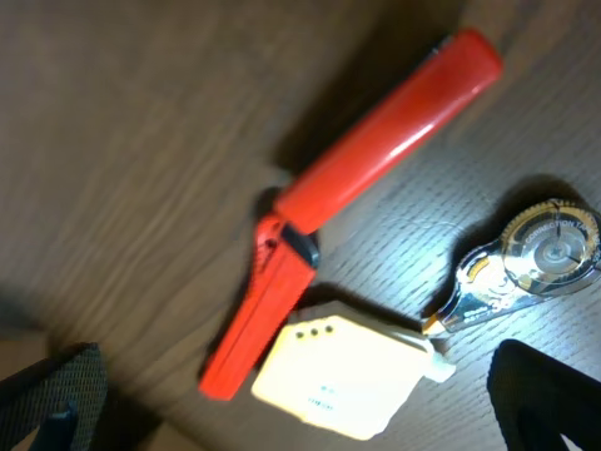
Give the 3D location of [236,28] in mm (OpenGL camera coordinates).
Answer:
(-29, 88, -180)

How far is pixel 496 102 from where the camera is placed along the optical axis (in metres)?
0.18

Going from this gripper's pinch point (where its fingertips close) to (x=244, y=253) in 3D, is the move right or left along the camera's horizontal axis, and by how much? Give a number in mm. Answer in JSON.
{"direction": "left", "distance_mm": 29}

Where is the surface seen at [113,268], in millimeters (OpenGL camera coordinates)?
(-114, -26, -244)

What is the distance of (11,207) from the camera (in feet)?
0.78

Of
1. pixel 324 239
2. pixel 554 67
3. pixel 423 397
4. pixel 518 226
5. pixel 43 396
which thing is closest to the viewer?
pixel 43 396

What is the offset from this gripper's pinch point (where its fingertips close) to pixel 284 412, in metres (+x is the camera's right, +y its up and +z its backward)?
(-0.009, -0.091, -0.177)

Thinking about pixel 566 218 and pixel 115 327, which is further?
pixel 115 327

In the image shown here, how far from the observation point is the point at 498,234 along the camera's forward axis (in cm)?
20.0

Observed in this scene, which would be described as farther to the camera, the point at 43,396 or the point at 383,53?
the point at 383,53

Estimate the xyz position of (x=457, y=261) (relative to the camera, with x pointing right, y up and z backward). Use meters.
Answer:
(0.081, -0.018, -0.209)

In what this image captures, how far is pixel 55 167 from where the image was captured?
0.22 metres

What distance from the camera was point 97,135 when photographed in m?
0.21

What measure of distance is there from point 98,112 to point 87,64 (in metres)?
0.02

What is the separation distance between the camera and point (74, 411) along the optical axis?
3.32 inches

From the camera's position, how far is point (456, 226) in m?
0.20

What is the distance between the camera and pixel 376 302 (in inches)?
8.93

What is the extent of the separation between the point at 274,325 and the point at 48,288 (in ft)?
0.50

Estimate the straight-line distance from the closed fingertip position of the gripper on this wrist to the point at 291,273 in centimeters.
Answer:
11.4

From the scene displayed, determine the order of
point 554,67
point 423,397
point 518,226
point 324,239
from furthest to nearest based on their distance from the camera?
1. point 423,397
2. point 324,239
3. point 518,226
4. point 554,67

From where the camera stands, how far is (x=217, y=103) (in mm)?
195

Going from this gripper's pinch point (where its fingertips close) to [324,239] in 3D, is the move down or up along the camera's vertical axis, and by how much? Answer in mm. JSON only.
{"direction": "up", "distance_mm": 27}

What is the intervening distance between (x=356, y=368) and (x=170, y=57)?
0.19 m

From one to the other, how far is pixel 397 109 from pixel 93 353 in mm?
123

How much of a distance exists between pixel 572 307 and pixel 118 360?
278 mm

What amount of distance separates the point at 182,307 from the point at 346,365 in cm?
10.4
